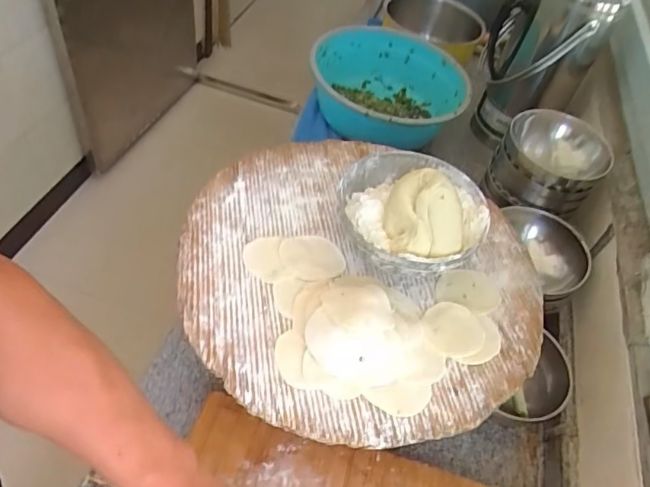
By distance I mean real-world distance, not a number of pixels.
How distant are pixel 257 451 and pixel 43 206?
1.618 metres

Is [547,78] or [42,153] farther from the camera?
[42,153]

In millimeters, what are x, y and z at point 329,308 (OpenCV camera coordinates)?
(4, 66, 498)

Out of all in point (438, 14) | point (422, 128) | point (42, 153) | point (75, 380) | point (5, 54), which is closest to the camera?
point (75, 380)

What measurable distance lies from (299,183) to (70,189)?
4.734 feet

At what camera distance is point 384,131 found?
817mm

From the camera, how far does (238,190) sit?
0.630 m

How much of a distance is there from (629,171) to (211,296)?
23.93 inches

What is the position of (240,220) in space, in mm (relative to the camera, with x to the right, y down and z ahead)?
(-102, -28, 601)

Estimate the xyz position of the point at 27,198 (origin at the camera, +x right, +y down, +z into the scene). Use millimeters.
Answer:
(-910, -136, 1510)

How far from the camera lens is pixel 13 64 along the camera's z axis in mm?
1309

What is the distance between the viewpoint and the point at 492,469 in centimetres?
56.8

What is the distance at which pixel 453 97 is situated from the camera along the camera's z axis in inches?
36.34

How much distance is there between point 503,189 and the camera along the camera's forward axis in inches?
27.95

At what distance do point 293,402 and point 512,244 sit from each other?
1.147ft

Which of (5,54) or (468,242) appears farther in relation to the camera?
(5,54)

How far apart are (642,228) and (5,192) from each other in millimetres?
1601

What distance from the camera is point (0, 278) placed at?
1.101 ft

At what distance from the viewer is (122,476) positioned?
1.243 feet

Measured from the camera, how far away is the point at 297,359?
1.624ft

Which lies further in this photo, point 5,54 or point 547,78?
point 5,54

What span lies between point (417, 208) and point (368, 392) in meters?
0.191

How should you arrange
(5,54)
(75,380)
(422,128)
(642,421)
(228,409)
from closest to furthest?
(75,380) < (642,421) < (228,409) < (422,128) < (5,54)
